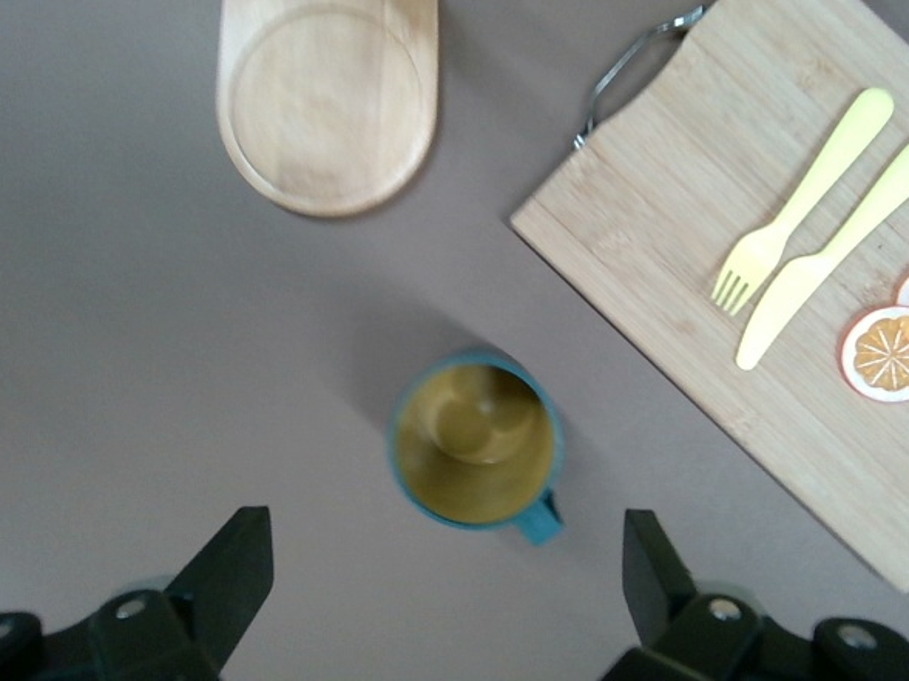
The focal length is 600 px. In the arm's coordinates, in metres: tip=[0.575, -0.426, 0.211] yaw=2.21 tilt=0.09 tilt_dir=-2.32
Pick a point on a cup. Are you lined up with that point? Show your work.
Cup: at (474, 433)
Spot straight below the gripper: (475, 417)
Error right in the picture ~ -0.001 m
Error up in the picture ~ -0.009 m
Picture right, in the arm's axes = (cos(yaw), sin(yaw)) = (cos(2.21), sin(2.21)) = (-0.597, 0.803)
Picture up, in the arm's axes = (-sin(yaw), cos(yaw)) = (-0.803, -0.597)
Move = error right * picture right + error up * picture up = -0.001 * (-0.597, 0.803) + (-0.009) * (-0.803, -0.597) = (0.008, 0.005) m
Goal = tip + move = (0.575, -0.426) + (0.008, 0.005) = (0.583, -0.421) m
Distance to move = sqrt(0.008**2 + 0.005**2) = 0.009 m
Lined up (within 0.02 m)? 0.009 < 0.02, so yes
